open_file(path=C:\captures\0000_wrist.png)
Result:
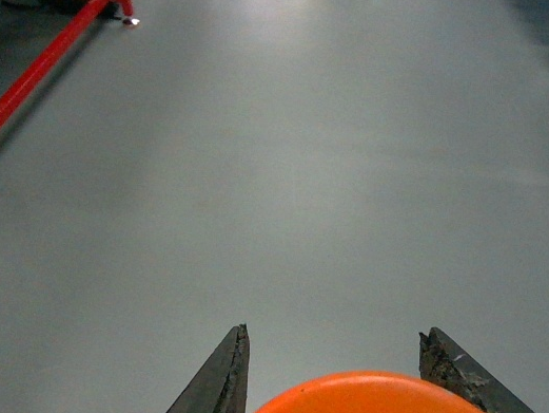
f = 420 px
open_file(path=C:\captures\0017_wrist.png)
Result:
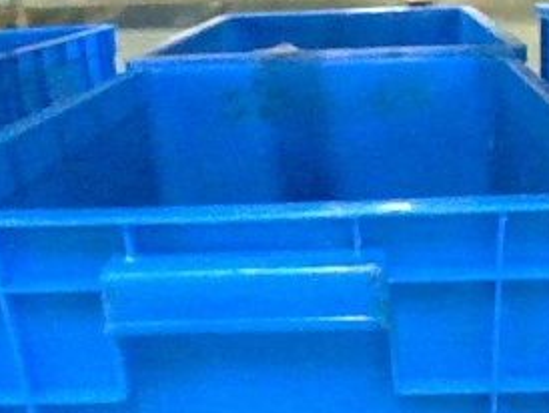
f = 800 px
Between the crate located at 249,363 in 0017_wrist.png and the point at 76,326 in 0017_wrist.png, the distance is seven centimetres.
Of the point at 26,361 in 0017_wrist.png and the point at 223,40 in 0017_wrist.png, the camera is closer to the point at 26,361 in 0017_wrist.png.
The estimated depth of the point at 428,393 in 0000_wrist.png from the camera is seven centimetres.
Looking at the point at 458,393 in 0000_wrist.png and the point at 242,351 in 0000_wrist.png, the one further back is the point at 242,351 in 0000_wrist.png.
